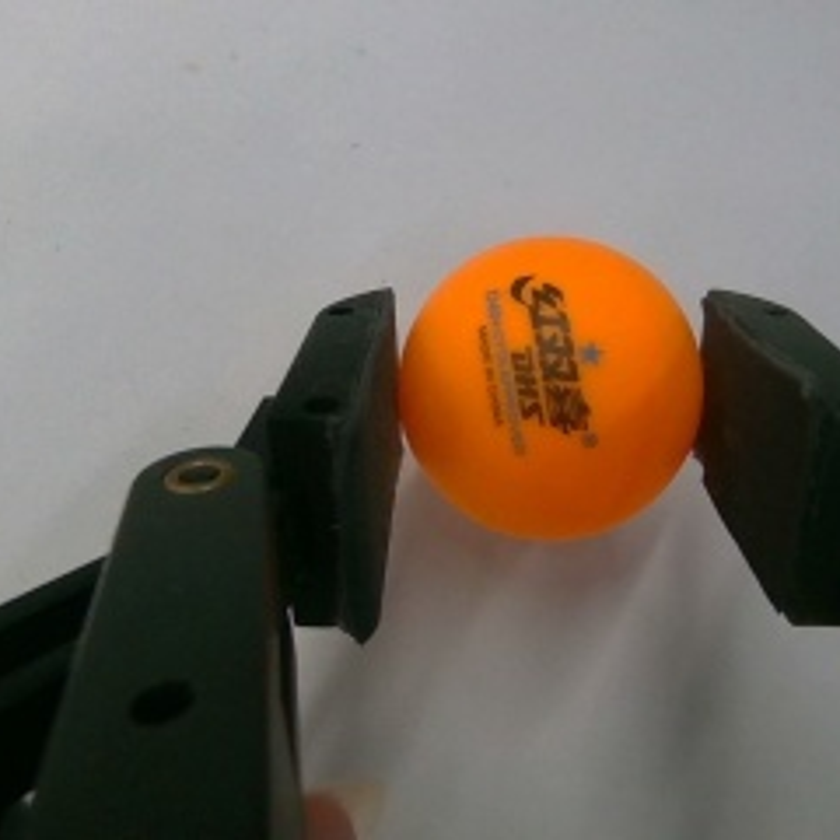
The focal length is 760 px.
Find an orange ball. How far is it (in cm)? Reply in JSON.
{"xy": [547, 379], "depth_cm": 8.2}
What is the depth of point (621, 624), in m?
0.12
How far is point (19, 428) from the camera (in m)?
0.12
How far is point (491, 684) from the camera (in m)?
0.12
